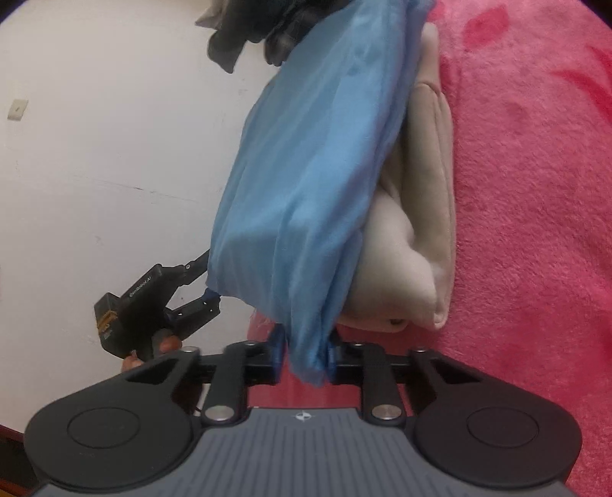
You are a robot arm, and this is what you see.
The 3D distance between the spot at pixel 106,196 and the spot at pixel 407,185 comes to 1.007 metres.
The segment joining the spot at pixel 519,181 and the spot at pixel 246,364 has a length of 0.180 metres.
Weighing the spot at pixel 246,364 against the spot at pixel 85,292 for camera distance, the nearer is the spot at pixel 246,364.
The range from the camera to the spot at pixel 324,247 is 0.100 metres.
